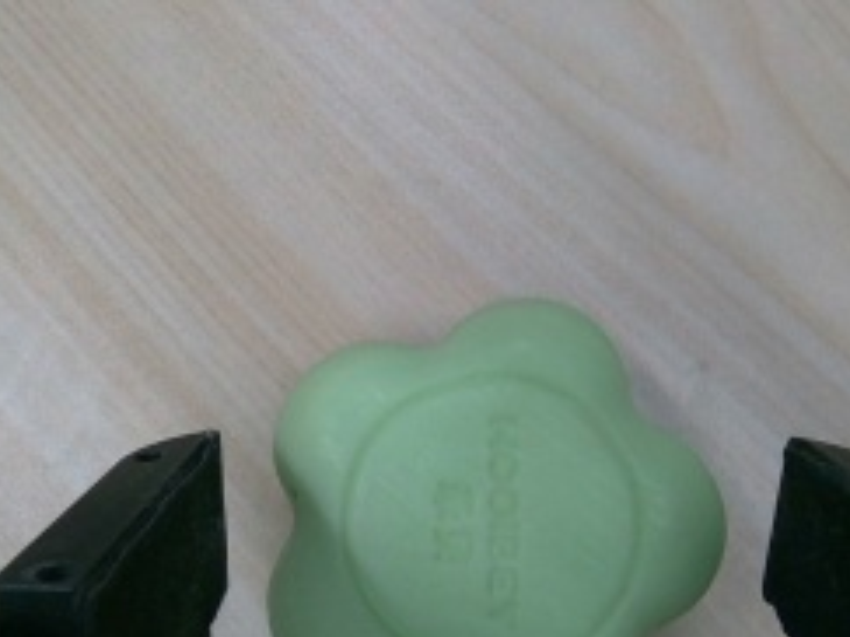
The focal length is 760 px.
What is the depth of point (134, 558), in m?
0.070
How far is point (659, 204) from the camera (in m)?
0.140
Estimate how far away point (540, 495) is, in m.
0.101
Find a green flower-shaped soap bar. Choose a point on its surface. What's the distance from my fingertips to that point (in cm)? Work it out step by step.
Where the fingertips would meet: pixel (482, 463), depth: about 11.2 cm
Green flower-shaped soap bar: pixel (508, 537), depth: about 10.0 cm
Forward = object depth - fingertip depth = 10.0 - 11.2 = -1.2 cm
Right of the fingertips: about 0.3 cm
Down from the fingertips: about 0.9 cm
Distance = sqrt(forward^2 + right^2 + down^2) = sqrt((-1.2)^2 + 0.3^2 + 0.9^2) = 1.5 cm
